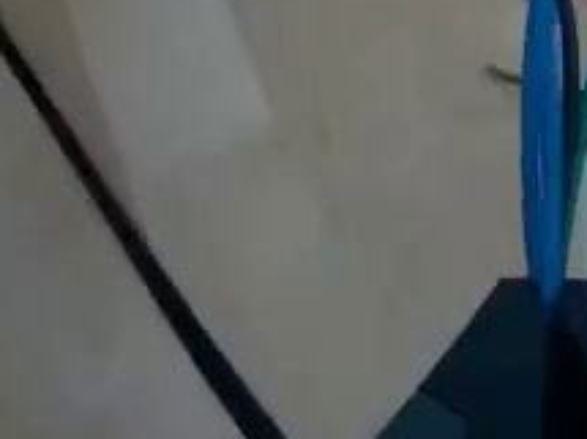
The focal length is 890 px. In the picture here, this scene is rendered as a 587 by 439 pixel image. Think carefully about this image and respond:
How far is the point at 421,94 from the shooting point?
248mm

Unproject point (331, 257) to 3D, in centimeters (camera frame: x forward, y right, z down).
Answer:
(23.2, 1.1, 1.0)

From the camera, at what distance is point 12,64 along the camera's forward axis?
0.28 m

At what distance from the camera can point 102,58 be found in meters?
0.27

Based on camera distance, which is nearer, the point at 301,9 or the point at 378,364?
the point at 378,364

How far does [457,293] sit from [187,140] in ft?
0.29

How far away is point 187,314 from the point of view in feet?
0.76

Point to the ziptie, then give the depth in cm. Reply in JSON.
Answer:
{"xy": [140, 252], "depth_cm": 24.3}

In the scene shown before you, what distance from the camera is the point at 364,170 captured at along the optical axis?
0.24m

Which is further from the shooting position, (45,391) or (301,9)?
(301,9)

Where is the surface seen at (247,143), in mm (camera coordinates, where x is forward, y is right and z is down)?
(251, -12, -22)

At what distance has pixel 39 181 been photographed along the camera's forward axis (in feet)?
0.85

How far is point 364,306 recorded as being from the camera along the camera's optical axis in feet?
0.74

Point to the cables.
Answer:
(541, 140)

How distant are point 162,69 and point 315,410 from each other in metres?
0.11

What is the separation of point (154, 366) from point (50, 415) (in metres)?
0.03

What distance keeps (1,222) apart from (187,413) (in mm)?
77

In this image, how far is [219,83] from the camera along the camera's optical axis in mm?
262
